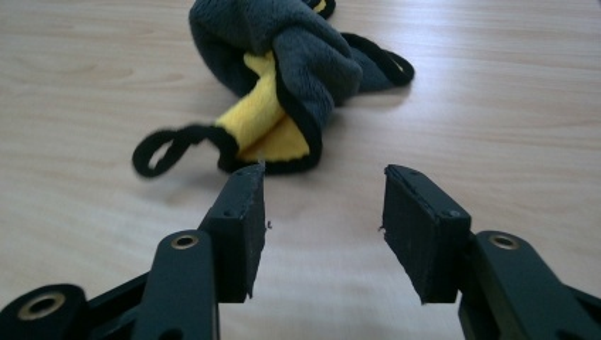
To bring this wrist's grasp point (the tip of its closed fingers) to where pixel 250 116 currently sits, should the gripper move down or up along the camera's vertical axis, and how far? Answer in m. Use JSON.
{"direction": "up", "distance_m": 0.038}

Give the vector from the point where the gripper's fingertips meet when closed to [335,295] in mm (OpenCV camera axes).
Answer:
(8, 53, 34)

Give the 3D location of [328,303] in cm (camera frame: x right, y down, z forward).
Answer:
(1.3, 6.3, 14.5)

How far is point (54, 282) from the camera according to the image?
0.533 ft

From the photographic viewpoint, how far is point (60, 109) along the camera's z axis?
0.808 ft

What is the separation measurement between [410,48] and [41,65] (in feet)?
1.09

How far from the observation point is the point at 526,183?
0.561ft

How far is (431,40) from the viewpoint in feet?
0.84

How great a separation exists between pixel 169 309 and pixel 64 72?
314mm

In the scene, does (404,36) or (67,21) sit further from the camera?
(67,21)

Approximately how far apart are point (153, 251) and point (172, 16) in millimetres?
261

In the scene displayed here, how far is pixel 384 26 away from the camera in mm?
274

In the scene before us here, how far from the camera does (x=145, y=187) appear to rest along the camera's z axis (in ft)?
0.63

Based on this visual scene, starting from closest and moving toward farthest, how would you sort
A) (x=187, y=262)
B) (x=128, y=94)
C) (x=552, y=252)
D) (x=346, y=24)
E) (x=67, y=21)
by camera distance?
(x=187, y=262) < (x=552, y=252) < (x=128, y=94) < (x=346, y=24) < (x=67, y=21)

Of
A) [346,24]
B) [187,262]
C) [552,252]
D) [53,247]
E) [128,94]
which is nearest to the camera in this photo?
[187,262]

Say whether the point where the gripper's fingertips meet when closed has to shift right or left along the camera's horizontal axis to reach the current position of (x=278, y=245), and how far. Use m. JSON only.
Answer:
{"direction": "left", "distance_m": 0.020}

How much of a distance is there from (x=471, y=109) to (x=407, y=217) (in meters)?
0.16

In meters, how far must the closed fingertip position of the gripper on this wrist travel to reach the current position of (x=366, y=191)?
0.07

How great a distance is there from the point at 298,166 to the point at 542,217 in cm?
13.3

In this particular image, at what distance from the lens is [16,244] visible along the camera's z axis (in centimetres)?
17.8

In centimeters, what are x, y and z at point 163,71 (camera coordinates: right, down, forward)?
(-11.7, -8.4, 26.3)

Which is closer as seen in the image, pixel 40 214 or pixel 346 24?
pixel 40 214

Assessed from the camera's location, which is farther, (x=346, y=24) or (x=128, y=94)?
(x=346, y=24)

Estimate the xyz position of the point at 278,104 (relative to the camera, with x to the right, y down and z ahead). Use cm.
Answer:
(-1.3, -3.9, 18.3)

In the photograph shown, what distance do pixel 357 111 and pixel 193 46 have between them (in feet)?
0.56

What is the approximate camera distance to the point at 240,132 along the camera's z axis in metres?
0.18

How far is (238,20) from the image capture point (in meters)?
0.19
